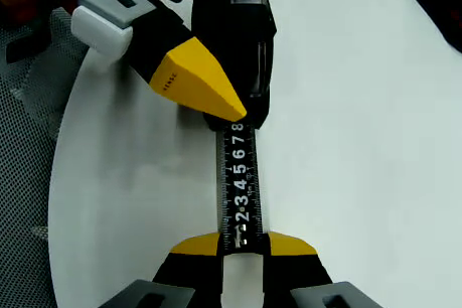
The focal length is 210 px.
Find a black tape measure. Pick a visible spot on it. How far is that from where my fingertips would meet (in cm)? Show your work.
Where the fingertips would meet: pixel (250, 224), depth ≈ 12.5 cm
Black tape measure: pixel (238, 180), depth ≈ 11.9 cm
Ahead = object depth - fingertip depth = 11.9 - 12.5 = -0.6 cm
Right of the fingertips ≈ -0.7 cm
Down from the fingertips ≈ -3.1 cm
Total distance = √(ahead² + right² + down²) = √((-0.6)² + (-0.7)² + (-3.1)²) = 3.2 cm
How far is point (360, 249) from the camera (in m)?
0.119
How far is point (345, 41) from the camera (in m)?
0.195
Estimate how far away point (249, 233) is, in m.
0.108
